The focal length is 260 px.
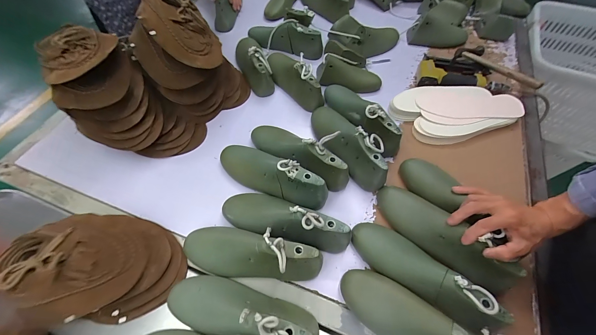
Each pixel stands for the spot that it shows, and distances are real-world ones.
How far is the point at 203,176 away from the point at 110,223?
20.0cm

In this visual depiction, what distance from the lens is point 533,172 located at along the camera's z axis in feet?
1.831

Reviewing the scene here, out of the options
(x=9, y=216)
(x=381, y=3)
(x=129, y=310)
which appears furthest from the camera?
(x=381, y=3)

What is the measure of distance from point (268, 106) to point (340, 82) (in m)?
0.204

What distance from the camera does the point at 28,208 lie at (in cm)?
54.0

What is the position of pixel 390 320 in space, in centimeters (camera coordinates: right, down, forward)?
(14.1, 23.5, 39.2)

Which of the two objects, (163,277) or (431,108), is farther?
(431,108)

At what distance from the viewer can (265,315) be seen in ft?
1.200

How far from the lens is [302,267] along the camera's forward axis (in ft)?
1.396

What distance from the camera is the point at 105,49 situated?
18.97 inches

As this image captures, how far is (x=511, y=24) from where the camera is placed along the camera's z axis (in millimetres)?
824

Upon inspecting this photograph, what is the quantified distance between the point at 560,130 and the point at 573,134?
0.057 meters

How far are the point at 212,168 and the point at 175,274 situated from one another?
0.240 m

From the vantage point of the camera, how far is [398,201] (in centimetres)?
50.2

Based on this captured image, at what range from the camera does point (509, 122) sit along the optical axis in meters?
0.608

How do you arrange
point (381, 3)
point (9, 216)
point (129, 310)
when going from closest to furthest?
point (129, 310)
point (9, 216)
point (381, 3)

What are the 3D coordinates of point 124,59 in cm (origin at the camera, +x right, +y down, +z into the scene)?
(-35.4, -22.1, 52.1)

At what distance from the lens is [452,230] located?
17.17 inches

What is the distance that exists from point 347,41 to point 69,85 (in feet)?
2.238

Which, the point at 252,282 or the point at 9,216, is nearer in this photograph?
the point at 252,282

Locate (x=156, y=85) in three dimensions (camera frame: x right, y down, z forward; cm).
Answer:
(-31.0, -17.9, 56.0)

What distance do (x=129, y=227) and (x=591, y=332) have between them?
840mm

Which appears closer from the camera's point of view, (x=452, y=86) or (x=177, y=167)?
(x=177, y=167)
